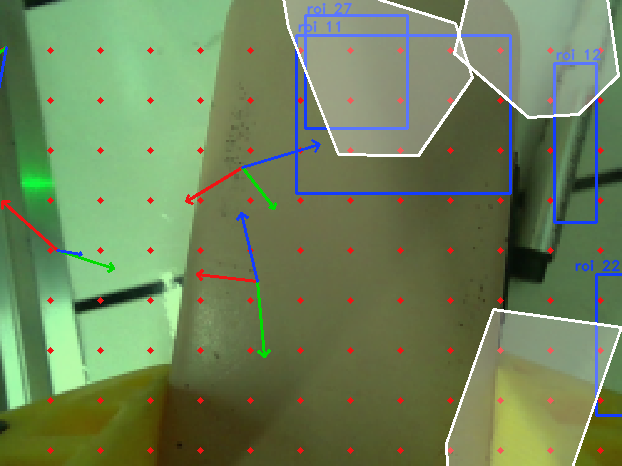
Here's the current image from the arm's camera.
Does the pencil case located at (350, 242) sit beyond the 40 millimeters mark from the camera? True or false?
true
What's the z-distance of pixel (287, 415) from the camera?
72 millimeters
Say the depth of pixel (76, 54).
122 millimeters
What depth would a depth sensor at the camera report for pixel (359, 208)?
77 millimeters
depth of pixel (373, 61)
81 millimeters
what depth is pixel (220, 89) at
83 millimeters
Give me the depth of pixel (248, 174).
79 millimeters
